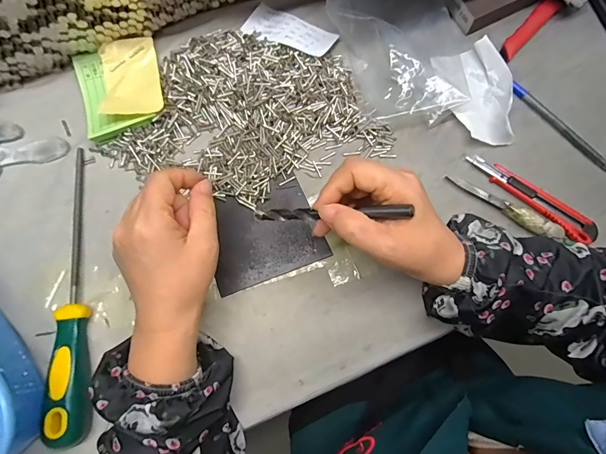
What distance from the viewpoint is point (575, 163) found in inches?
13.61

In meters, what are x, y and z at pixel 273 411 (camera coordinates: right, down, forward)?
(-0.024, 0.154, 0.309)

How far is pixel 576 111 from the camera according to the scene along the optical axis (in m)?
0.349

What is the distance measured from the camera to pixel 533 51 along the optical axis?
0.371 m

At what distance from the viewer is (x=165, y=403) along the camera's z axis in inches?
10.08

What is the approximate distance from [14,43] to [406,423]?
45.9 centimetres

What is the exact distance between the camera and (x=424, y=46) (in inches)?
14.20

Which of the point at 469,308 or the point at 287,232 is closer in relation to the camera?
the point at 469,308

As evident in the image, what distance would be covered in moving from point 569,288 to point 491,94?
0.210 meters

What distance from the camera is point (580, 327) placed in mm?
268

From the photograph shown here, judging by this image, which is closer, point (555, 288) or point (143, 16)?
point (555, 288)

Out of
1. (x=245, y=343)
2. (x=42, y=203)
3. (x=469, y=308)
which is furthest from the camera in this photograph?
(x=42, y=203)

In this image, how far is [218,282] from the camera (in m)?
0.338

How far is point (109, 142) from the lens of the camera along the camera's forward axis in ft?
1.203

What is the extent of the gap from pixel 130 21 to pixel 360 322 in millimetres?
359

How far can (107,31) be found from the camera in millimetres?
364

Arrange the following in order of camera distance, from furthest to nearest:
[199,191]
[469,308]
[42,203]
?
[42,203]
[199,191]
[469,308]

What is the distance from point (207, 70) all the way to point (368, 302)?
27.3 centimetres

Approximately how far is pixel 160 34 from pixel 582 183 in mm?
462

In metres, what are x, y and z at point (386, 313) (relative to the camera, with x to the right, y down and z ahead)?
(0.076, 0.079, 0.326)

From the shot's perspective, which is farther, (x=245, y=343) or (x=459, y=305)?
(x=245, y=343)

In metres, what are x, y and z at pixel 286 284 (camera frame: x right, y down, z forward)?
(-0.014, 0.053, 0.336)

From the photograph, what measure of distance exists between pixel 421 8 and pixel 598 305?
337 millimetres
